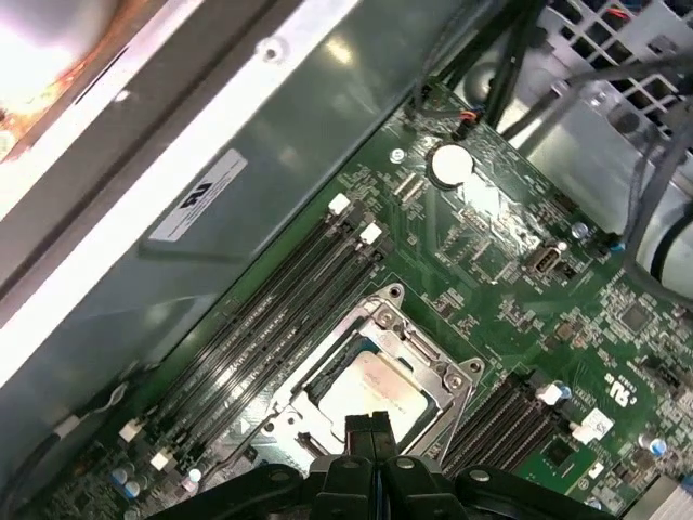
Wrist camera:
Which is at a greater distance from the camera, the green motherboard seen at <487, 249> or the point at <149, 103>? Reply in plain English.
Given the green motherboard seen at <487, 249> and the point at <149, 103>, the farther one from the lens is the green motherboard seen at <487, 249>.
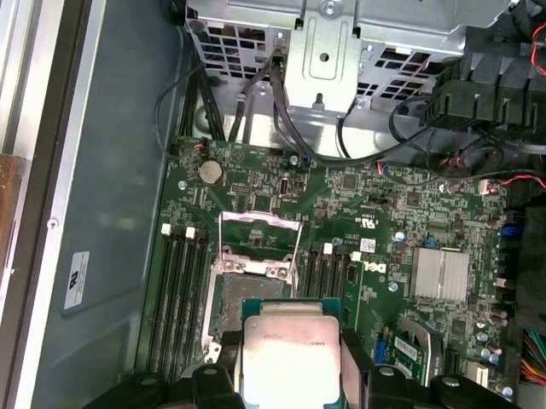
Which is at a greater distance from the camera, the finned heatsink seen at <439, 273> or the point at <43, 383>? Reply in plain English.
Given the finned heatsink seen at <439, 273> and the point at <43, 383>, the farther one from the lens is the finned heatsink seen at <439, 273>.
